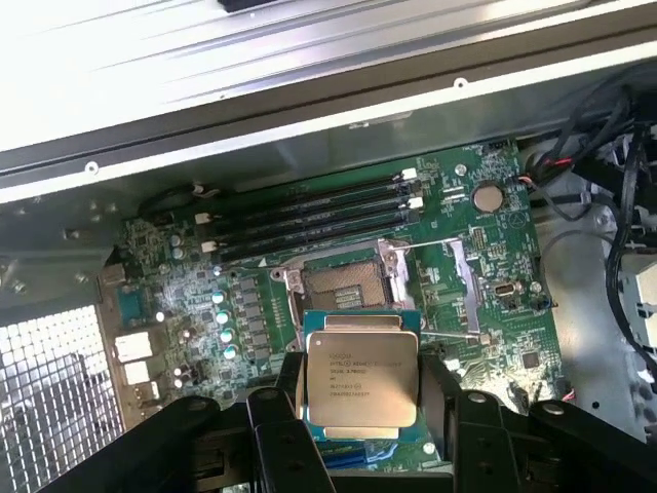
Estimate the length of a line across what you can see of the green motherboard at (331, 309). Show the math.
Real size: about 27.5 cm
Endpoints: (169, 340), (538, 271)
Size in the image = sqrt((538 - 169)^2 + (340 - 271)^2) = 375 px
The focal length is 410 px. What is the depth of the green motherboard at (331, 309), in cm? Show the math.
Depth = focal length * real size / size in the image = 410 * 27.5 / 375 = 30.1 cm
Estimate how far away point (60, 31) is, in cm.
32.5
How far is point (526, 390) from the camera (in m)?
0.292
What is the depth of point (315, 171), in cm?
27.8
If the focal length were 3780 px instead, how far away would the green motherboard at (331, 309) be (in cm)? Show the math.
Depth = focal length * real size / size in the image = 3780 * 27.5 / 375 = 277.2 cm
